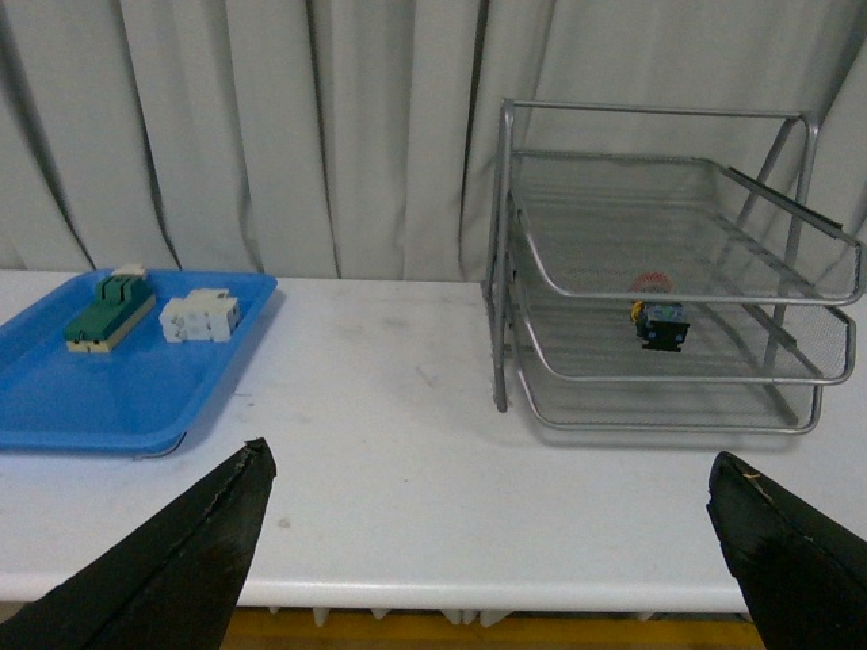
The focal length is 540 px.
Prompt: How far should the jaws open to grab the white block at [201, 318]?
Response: About 8.3 centimeters

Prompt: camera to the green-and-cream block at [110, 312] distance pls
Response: About 60.3 centimeters

